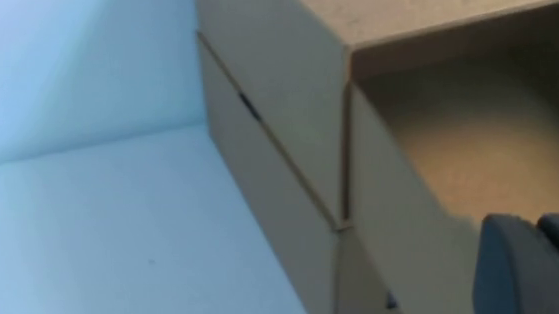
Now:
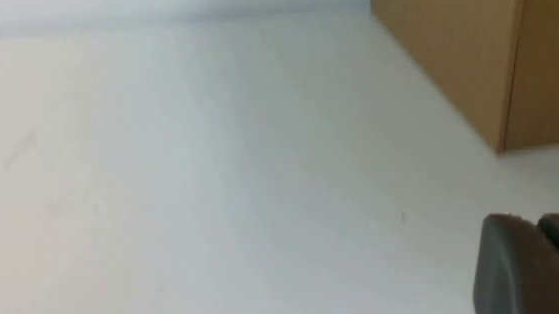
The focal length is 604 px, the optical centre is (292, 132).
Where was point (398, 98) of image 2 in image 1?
[242, 279]
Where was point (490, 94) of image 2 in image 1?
[319, 307]
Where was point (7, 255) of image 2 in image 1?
out of view
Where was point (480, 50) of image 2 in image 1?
[308, 267]
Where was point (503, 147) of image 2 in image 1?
out of view
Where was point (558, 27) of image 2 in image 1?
[369, 262]
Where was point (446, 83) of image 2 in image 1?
[284, 267]
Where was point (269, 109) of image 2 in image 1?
[117, 312]
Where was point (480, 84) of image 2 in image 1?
[311, 293]
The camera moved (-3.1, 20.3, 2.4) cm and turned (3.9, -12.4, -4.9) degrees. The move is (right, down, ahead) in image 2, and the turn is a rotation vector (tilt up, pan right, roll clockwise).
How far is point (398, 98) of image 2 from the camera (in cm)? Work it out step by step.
In image 1: (242, 279)
Lens distortion: small
Corrected for the turn = (242, 279) rotated by (-3.9, 12.4, 4.9) degrees = (359, 325)
Shift in y = 325 - 98 = 227 px
Pixels from centre = 325 - 132 = 193 px
Depth = (focal length × move down - pixels from centre × move ahead) / shift = (604 × 20.3 - 193 × 2.4) / 227 = (12261.2 - 463.2) / 227 = 11798 / 227 = 52.0 cm
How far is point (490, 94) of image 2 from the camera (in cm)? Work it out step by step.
In image 1: (319, 307)
Lens distortion: small
Corrected for the turn = (319, 307) rotated by (-3.9, 12.4, 4.9) degrees = (437, 367)
Shift in y = 367 - 94 = 273 px
Pixels from centre = 367 - 132 = 235 px
Depth = (focal length × move down - pixels from centre × move ahead) / shift = (604 × 20.3 - 235 × 2.4) / 273 = (12261.2 - 564) / 273 = 11697.2 / 273 = 42.8 cm
